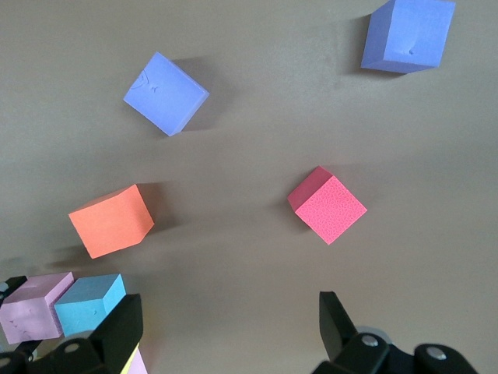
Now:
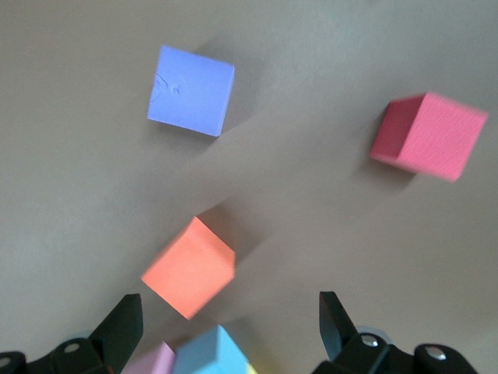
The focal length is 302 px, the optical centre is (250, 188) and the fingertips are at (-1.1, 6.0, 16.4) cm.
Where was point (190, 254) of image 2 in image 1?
[114, 212]
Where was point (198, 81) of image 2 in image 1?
[172, 90]
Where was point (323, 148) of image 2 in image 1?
[255, 176]
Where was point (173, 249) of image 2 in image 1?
[102, 203]
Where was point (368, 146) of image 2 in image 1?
[288, 191]
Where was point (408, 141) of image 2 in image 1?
[305, 203]
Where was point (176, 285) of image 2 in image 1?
[93, 230]
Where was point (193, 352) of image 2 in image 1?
[88, 285]
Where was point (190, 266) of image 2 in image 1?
[110, 220]
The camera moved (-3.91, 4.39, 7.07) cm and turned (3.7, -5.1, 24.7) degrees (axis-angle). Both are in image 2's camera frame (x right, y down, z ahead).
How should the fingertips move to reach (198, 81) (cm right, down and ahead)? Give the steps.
Same point in image 1: (172, 90)
Lens distortion: small
Without the rotation = (172, 90) rotated by (-3.7, 5.1, -24.7) degrees = (172, 147)
Shift in y = 147 - 81 = 66 px
Pixels from centre = 147 - 188 = -41 px
Depth = (focal length * move down - pixels from centre * move ahead) / shift = (302 * 4.39 - (-41) * 7.07) / 66 = (1325.78 - (-289.87)) / 66 = 1615.65 / 66 = 24.5 cm
Right of the camera = (x - centre x) * depth / focal length = (198 - 250) * 24.5 / 302 = -4.2 cm
Down from the camera = (y - centre y) * depth / focal length = (81 - 188) * 24.5 / 302 = -8.7 cm
Offset = (right, down, depth) - fingertips = (-4.2, -8.7, 24.5) - (-1.1, 6.0, 16.4) = (-3.1, -14.7, 8.1) cm
Would the fingertips close on that exact spot? no
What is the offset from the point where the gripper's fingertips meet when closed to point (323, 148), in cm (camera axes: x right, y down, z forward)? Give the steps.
Same point in image 1: (255, 176)
Lens distortion: small
Without the rotation = (255, 176) rotated by (-3.7, 5.1, -24.7) degrees = (280, 188)
Shift in x = 280 - 323 = -43 px
Pixels from centre = 280 - 250 = 30 px
Depth = (focal length * move right - pixels from centre * move ahead) / shift = (302 * (-3.91) - 30 * 7.07) / (-43) = (-1180.82 - 212.1) / (-43) = -1392.92 / (-43) = 32.4 cm
Right of the camera = (x - centre x) * depth / focal length = (323 - 250) * 32.4 / 302 = 7.8 cm
Down from the camera = (y - centre y) * depth / focal length = (148 - 188) * 32.4 / 302 = -4.3 cm
Offset = (right, down, depth) - fingertips = (7.8, -4.3, 32.4) - (-1.1, 6.0, 16.4) = (8.9, -10.3, 16.0) cm
Would the fingertips close on that exact spot? no
